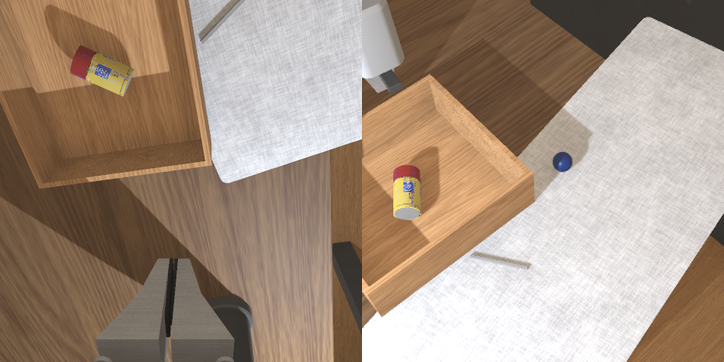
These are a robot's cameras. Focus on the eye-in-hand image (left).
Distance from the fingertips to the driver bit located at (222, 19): 32.1 cm.
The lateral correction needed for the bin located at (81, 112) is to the left.
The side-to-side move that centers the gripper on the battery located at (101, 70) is 9.3 cm left.
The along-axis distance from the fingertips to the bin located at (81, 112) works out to 31.9 cm.
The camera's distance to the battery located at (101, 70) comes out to 39.2 cm.
